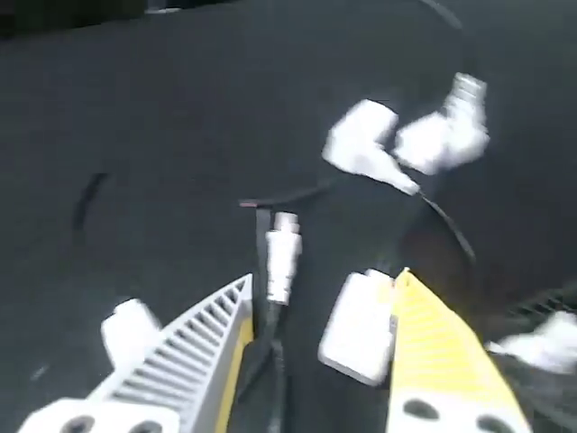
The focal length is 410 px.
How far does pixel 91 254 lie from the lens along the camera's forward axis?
248mm

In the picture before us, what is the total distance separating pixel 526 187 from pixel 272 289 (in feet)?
0.61

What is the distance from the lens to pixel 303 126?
0.31 metres

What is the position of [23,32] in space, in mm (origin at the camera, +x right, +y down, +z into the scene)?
(-241, -170, 387)

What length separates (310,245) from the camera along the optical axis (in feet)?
0.83

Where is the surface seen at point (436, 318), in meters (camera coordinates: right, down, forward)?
(0.038, 0.026, 0.101)

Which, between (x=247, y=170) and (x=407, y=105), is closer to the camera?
(x=247, y=170)

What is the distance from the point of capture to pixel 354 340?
0.20m

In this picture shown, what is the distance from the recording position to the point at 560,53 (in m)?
0.36

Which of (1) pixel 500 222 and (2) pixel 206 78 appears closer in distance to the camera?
(1) pixel 500 222

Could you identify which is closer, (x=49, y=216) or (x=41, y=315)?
(x=41, y=315)

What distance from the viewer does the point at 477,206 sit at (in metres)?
0.27

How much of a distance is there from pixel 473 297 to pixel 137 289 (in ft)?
0.63

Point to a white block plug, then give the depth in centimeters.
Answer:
(356, 333), 20.3 centimeters

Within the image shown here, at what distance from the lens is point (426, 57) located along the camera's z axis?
0.35m

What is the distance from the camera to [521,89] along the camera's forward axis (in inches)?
13.04

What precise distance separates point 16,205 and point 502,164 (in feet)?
1.08

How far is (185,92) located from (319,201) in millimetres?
148
